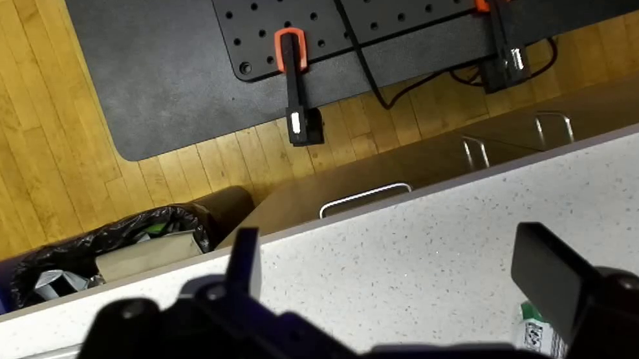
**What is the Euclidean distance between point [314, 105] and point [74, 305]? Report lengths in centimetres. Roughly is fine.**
30 centimetres

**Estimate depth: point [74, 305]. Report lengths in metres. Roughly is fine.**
0.43 metres

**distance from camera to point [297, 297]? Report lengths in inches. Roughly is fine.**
16 inches

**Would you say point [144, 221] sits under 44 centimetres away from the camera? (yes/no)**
no

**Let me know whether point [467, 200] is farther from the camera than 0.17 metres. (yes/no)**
yes

